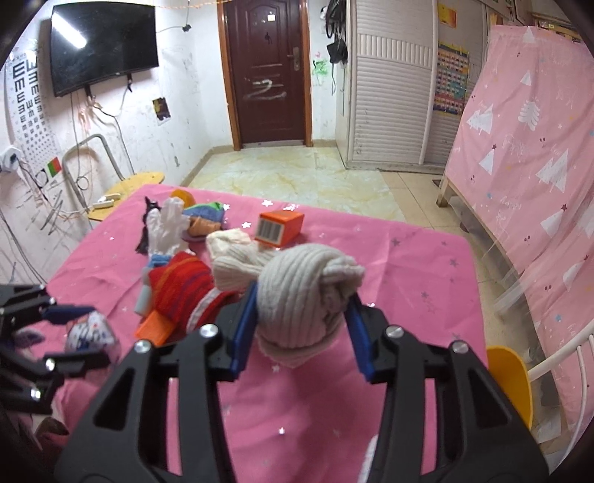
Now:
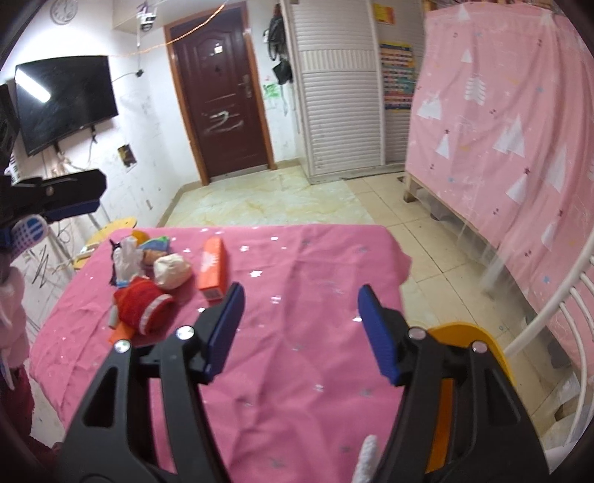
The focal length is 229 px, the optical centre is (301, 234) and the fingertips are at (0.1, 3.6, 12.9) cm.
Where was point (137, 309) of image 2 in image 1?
[184, 301]
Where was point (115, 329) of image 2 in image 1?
[145, 319]
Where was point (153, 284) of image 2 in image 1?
[204, 266]
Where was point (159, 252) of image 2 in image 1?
[211, 222]
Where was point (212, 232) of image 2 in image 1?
[278, 207]
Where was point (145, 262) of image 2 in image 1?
[191, 233]
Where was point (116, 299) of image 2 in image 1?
[152, 280]
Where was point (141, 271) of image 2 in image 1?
[183, 243]
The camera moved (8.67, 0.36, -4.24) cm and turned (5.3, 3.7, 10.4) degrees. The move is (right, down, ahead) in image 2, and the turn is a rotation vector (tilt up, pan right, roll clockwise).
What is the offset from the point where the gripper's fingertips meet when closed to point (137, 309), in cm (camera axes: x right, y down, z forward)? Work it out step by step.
Same point in image 1: (184, 301)
Lens distortion: too large to triangulate
Depth by eye ~ 19.0 cm
Right of the camera ~ -17.7 cm
Down from the camera ~ 8.1 cm
From the fingertips = (right, down, depth) - fingertips = (-17.7, 8.1, 19.0) - (0.1, 3.6, 12.9) = (-17.8, 4.5, 6.1) cm
Is that point where the fingertips would close? no
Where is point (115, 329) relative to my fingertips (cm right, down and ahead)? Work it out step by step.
Same point in image 1: (145, 319)
Lens distortion: too large to triangulate
Depth by eye ~ 18.9 cm
Right of the camera ~ -22.4 cm
Down from the camera ~ 11.5 cm
From the fingertips = (right, down, depth) - fingertips = (-22.4, 11.5, 18.9) - (0.1, 3.6, 12.9) = (-22.5, 7.9, 6.0) cm
Is that point where the fingertips would close? no
